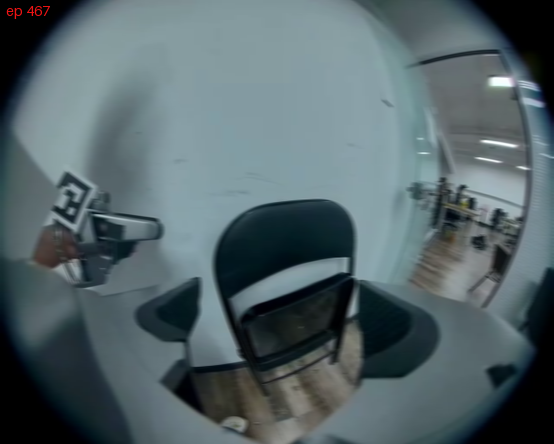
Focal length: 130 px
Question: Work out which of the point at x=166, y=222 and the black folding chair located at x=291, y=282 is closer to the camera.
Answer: The point at x=166, y=222

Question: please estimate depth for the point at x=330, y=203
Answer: About 37.2 cm

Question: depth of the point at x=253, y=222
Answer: About 28.8 cm

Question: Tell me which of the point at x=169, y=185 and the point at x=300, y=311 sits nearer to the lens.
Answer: The point at x=169, y=185

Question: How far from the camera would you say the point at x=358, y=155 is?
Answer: About 39.5 cm

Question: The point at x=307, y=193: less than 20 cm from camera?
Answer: No

